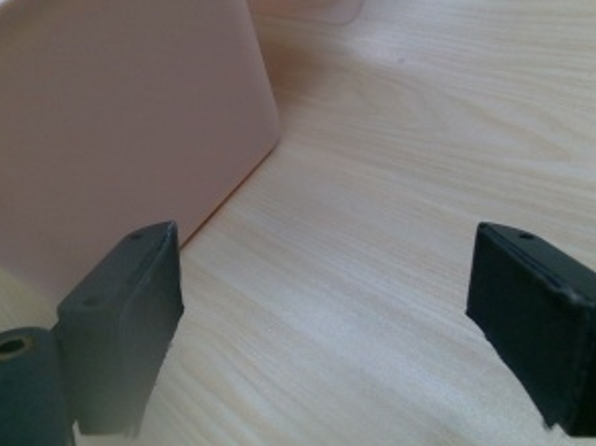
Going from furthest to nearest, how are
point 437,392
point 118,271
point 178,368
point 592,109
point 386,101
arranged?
1. point 386,101
2. point 592,109
3. point 178,368
4. point 437,392
5. point 118,271

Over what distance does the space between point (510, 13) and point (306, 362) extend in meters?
0.237

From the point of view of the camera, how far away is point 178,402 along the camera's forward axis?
17.2 cm

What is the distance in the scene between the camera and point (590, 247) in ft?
0.561

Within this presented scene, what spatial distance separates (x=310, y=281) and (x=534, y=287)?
0.390 ft

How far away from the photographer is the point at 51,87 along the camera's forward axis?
0.134 meters

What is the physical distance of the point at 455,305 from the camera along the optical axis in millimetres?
170

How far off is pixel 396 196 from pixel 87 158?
5.20 inches

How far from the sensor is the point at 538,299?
7.7 centimetres

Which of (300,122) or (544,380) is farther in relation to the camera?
(300,122)

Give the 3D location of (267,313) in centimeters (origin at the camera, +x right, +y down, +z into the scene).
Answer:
(-1.3, 3.8, 18.6)

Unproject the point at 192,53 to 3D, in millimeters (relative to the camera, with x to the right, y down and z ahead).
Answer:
(-41, -67, 171)

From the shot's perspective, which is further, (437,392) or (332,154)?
(332,154)

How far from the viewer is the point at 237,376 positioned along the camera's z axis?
173mm

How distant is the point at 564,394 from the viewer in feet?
0.239

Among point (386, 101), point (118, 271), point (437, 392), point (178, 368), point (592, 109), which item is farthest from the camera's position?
point (386, 101)

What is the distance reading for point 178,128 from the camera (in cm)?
18.2

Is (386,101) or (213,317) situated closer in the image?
(213,317)

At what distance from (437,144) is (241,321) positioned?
0.418 feet

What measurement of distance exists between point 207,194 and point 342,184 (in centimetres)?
6.6

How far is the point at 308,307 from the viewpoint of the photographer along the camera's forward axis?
183 millimetres

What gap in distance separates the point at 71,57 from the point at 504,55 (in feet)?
0.716

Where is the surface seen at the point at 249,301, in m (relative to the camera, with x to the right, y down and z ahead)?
(-0.021, 0.034, 0.191)
